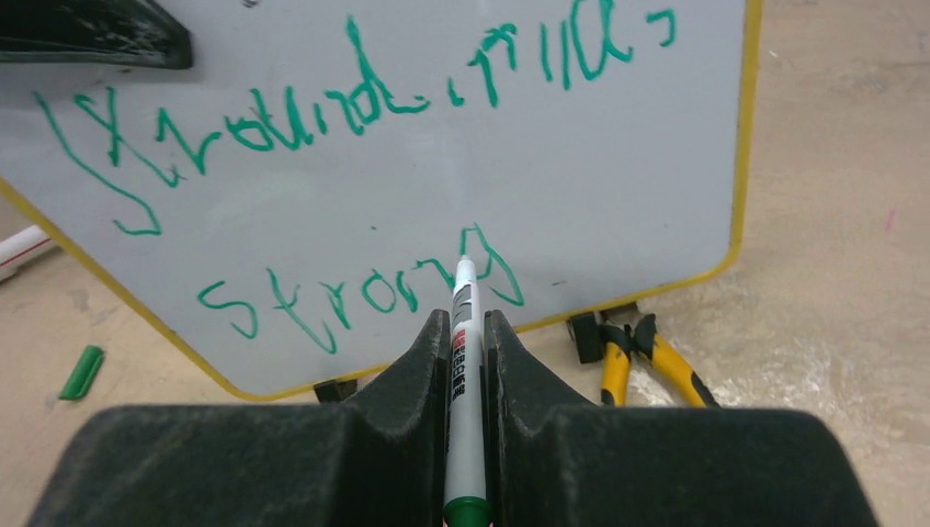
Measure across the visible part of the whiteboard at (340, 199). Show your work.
Physical size ≈ 31.2 cm
Edge pixels: (14, 199), (743, 199)
Size in pixels = 743 − 14 = 729 px
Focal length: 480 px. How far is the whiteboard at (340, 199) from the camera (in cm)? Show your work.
Distance = focal length × physical size / size in pixels = 480 × 31.2 / 729 = 20.5 cm
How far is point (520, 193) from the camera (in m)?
0.212
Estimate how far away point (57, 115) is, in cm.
17.5
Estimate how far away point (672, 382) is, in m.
0.241
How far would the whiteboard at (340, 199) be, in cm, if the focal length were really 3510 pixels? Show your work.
Distance = focal length × physical size / size in pixels = 3510 × 31.2 / 729 = 150.2 cm
